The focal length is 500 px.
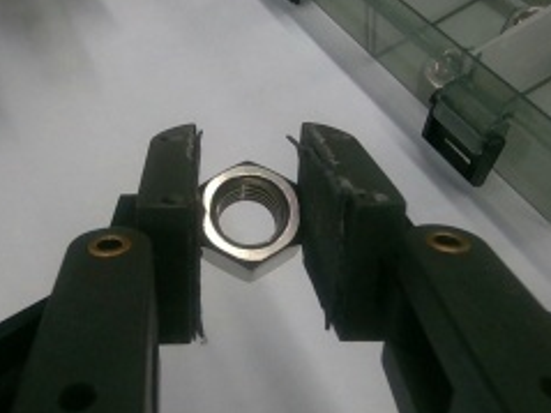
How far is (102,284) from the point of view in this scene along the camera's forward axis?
0.064 metres

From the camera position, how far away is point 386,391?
0.506ft

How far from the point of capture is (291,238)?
98 mm

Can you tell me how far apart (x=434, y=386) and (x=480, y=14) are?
7.37 inches

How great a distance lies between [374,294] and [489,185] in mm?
113

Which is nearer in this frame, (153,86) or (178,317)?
(178,317)

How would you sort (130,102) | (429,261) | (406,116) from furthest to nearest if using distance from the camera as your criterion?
(130,102) → (406,116) → (429,261)

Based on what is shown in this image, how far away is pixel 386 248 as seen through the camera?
3.21 inches

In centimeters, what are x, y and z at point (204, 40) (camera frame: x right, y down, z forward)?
(-3.4, -8.0, 23.5)

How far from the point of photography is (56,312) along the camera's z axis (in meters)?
0.059

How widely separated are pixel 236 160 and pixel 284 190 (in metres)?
0.101

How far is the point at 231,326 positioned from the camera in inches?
6.63

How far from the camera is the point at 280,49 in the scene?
225 millimetres

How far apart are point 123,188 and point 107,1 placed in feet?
0.409

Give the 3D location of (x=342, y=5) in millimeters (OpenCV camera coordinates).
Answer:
(27, -83, 209)

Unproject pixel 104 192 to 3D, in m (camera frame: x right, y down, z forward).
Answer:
(-0.071, -0.006, 0.200)

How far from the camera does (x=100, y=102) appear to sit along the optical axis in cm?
22.5

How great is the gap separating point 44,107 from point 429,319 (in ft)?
0.710

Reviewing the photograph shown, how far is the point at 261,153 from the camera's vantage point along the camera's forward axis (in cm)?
20.0

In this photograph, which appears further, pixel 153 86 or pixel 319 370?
pixel 153 86

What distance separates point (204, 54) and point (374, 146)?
0.093 meters

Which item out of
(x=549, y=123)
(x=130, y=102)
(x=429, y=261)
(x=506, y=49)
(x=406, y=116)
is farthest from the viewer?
(x=130, y=102)

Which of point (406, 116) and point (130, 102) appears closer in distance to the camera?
point (406, 116)
